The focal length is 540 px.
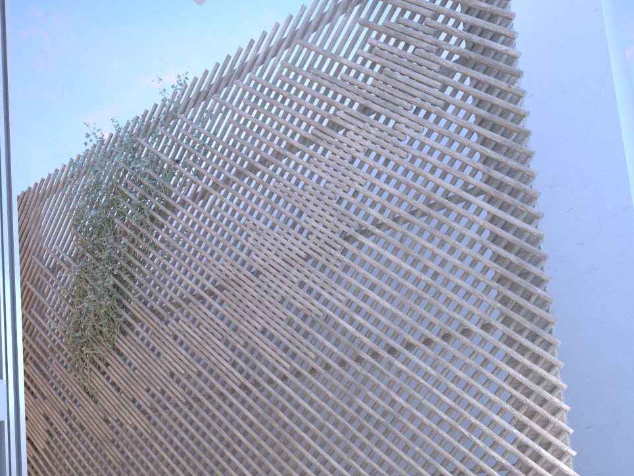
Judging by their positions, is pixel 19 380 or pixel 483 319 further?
pixel 483 319

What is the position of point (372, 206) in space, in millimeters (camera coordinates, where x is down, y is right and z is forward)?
(-175, 343, 3660)

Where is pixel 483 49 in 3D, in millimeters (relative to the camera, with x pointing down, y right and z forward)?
(-975, 933, 3643)

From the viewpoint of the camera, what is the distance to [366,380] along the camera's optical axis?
127 inches

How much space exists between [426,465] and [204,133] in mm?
2988

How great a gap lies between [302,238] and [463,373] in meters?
1.43

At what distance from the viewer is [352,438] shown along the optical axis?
3.13 meters

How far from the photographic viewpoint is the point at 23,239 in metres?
5.76

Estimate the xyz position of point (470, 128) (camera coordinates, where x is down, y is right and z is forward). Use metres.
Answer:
(-0.56, 0.84, 3.42)

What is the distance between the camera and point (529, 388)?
276 centimetres

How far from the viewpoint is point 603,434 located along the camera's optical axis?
10.7 feet

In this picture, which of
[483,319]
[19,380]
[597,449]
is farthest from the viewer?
[597,449]

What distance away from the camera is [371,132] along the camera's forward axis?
149 inches

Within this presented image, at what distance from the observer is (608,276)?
12.0 feet

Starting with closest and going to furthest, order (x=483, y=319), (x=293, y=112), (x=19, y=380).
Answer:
(x=19, y=380)
(x=483, y=319)
(x=293, y=112)

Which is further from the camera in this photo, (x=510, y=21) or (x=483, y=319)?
(x=510, y=21)

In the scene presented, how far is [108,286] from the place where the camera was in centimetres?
472

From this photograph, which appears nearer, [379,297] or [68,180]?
[379,297]

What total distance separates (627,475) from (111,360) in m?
3.92

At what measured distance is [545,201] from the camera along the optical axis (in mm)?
4093

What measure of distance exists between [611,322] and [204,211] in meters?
2.92

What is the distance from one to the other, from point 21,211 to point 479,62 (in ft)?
14.9

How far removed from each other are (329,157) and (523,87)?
63.3 inches
